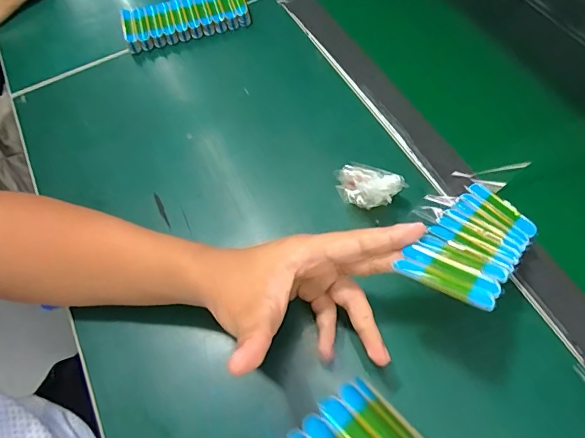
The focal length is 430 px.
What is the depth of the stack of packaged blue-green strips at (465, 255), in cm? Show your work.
Endpoints: (487, 188), (430, 288)
True size ≈ 8.4 cm
Size in the image = √((487 - 430)² + (288 - 188)²) = 115 px
Depth = focal length · true size / size in the image = 430 · 8.4 / 115 = 31.4 cm
